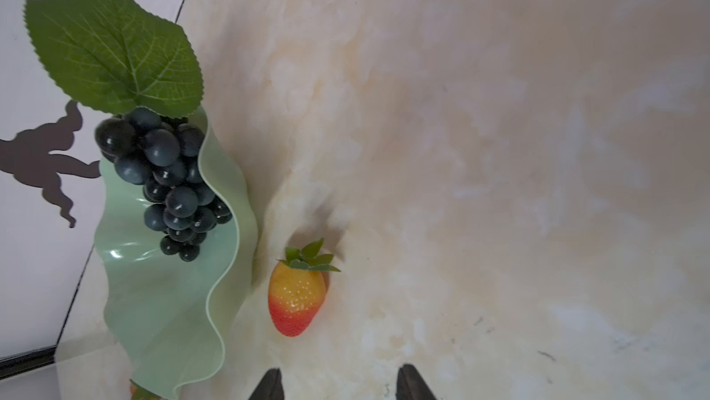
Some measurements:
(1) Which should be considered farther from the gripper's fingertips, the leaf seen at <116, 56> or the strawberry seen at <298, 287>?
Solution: leaf
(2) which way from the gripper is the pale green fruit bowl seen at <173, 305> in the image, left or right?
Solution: left
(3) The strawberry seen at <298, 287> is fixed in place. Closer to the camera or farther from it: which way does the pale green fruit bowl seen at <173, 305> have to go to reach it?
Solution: closer
